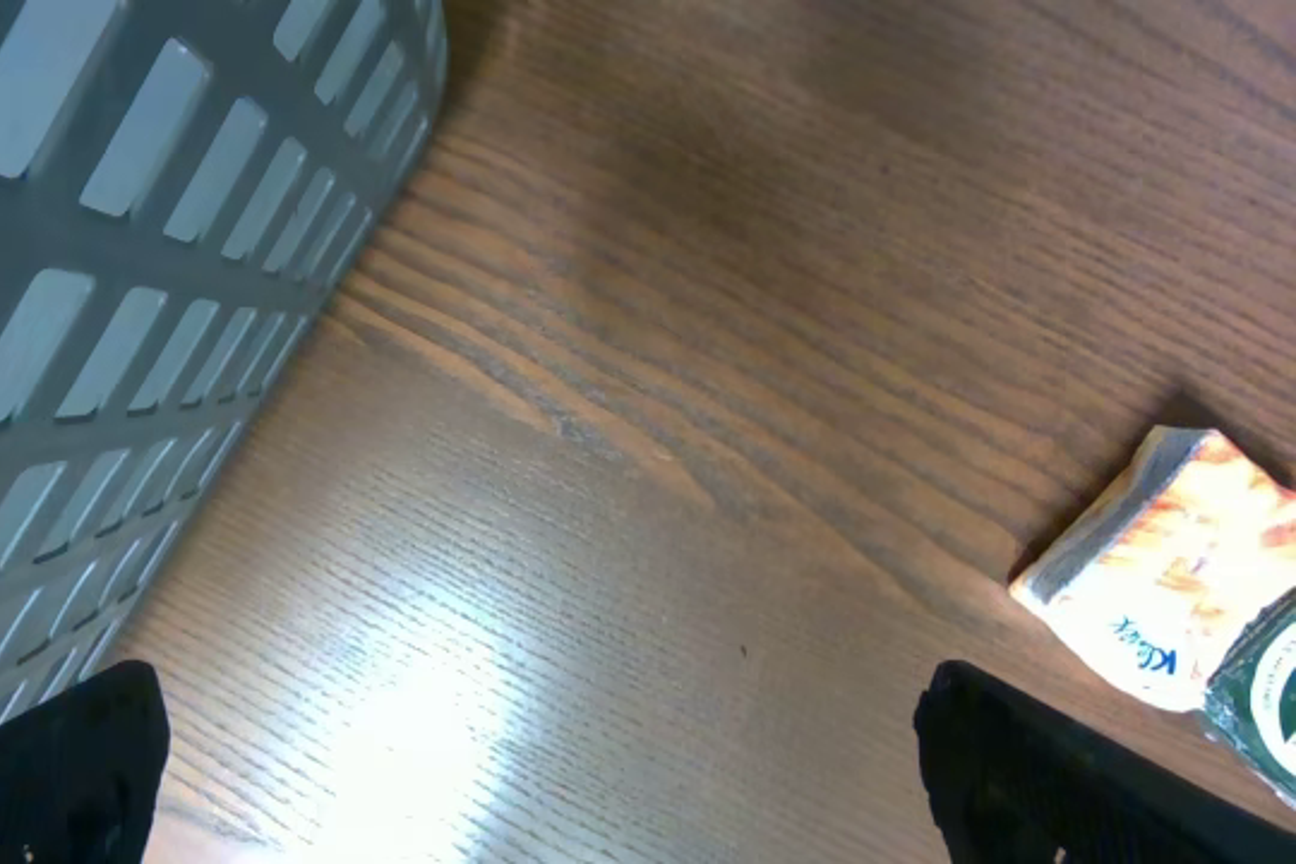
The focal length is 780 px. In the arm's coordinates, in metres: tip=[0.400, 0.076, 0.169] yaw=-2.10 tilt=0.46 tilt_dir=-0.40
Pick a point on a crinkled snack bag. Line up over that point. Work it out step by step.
Crinkled snack bag: pixel (1170, 565)
Spot straight below the gripper: (562, 528)
Offset right in the picture ~ 0.183 m
Offset up in the picture ~ -0.004 m
Picture right, in the arm's axes = (cos(yaw), sin(yaw)) = (cos(-2.10), sin(-2.10)) = (-0.505, -0.863)
Picture up, in the arm's axes = (-sin(yaw), cos(yaw)) = (0.863, -0.505)
Move = offset right * picture right + offset up * picture up = 0.183 * (-0.505, -0.863) + (-0.004) * (0.863, -0.505) = (-0.096, -0.156) m
Target = tip + move = (0.400, 0.076) + (-0.096, -0.156) = (0.304, -0.080) m
Distance to move = sqrt((-0.096)**2 + (-0.156)**2) = 0.183 m
Lined up to begin with (within 0.02 m)? 0.183 >= 0.02, so no
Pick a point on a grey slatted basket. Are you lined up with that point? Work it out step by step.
Grey slatted basket: pixel (82, 178)
Spot straight below the gripper: (562, 528)
Offset right in the picture ~ -0.069 m
Offset up in the picture ~ 0.070 m
Picture right, in the arm's axes = (cos(yaw), sin(yaw)) = (cos(-2.10), sin(-2.10)) = (-0.505, -0.863)
Picture up, in the arm's axes = (-sin(yaw), cos(yaw)) = (0.863, -0.505)
Move = offset right * picture right + offset up * picture up = -0.069 * (-0.505, -0.863) + 0.070 * (0.863, -0.505) = (0.095, 0.024) m
Target = tip + move = (0.400, 0.076) + (0.095, 0.024) = (0.495, 0.100) m
Distance to move = sqrt(0.095**2 + 0.024**2) = 0.098 m
Lined up (within 0.02 m)? 0.098 >= 0.02, so no
